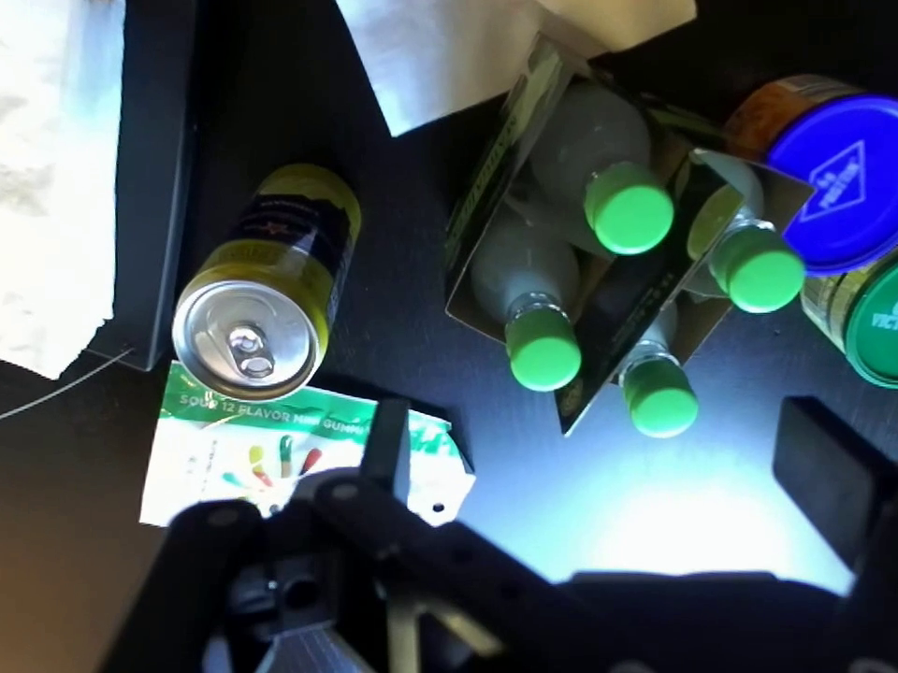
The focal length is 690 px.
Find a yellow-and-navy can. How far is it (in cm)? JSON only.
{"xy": [272, 280], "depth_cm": 24.6}
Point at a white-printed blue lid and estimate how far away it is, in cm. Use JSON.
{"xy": [857, 187], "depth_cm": 32.2}
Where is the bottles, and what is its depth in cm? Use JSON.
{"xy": [528, 271], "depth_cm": 28.1}
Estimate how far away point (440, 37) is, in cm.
33.5
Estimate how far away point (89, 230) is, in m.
0.315
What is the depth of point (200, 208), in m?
0.375
